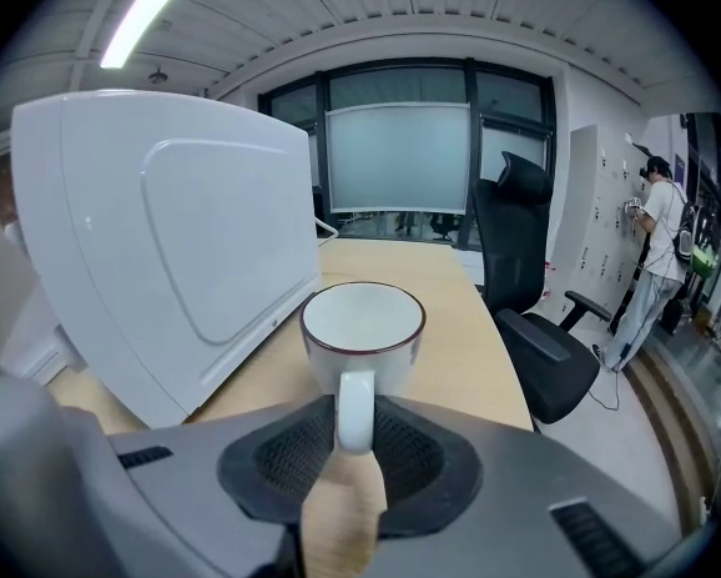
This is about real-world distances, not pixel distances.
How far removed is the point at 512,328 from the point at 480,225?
0.372 meters

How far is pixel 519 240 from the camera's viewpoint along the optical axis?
2.135 ft

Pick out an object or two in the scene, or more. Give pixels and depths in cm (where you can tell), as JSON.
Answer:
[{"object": "wooden table", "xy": [453, 351], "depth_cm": 22.2}, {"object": "white cup", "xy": [364, 337]}, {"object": "black office chair", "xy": [554, 378]}, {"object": "white microwave", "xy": [169, 249]}]

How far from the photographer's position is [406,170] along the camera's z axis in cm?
204.9

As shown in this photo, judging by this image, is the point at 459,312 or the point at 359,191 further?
the point at 359,191

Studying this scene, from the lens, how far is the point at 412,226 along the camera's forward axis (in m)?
2.360

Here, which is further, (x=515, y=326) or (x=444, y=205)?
(x=444, y=205)

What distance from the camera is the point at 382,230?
2.482 meters

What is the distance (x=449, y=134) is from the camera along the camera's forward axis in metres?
1.735

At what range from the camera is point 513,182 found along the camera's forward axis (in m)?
0.546

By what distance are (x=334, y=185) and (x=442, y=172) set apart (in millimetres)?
1328

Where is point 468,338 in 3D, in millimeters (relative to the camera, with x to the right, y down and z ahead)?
(150, 67, 239)

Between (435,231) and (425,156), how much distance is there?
909 millimetres

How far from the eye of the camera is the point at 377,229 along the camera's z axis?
2490 mm

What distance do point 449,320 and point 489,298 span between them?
541 mm

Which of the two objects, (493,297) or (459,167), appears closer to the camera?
(493,297)

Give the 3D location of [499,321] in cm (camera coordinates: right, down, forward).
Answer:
(42.7, 9.4, 50.7)

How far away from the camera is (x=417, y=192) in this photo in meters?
2.131
